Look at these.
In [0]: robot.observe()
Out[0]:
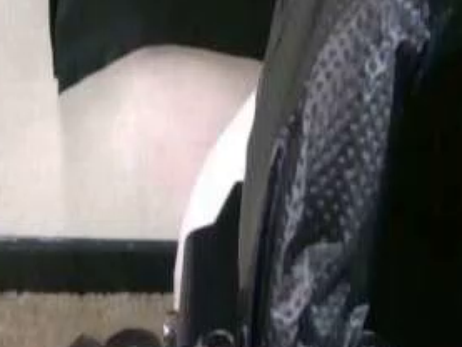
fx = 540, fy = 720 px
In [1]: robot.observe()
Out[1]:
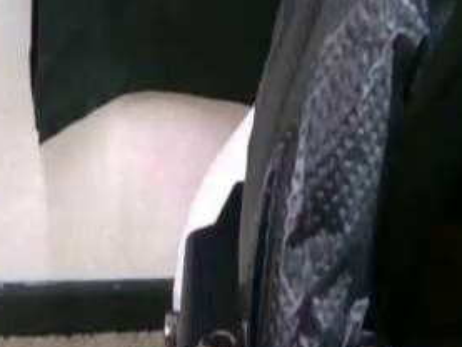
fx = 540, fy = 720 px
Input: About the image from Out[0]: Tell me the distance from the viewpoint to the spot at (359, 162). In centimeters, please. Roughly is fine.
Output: 8 cm
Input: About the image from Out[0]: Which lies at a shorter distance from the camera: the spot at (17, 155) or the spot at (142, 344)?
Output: the spot at (17, 155)
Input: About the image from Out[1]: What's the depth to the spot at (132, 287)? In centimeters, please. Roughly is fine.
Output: 51 cm
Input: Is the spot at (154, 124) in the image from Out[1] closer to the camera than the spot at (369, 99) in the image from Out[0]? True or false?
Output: false
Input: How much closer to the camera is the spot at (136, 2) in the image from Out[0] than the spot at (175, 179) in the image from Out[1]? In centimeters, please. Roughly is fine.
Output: 11 cm
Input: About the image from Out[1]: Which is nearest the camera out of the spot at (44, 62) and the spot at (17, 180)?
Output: the spot at (44, 62)
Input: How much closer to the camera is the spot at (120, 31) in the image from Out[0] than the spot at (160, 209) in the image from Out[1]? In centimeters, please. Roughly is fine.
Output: 11 cm
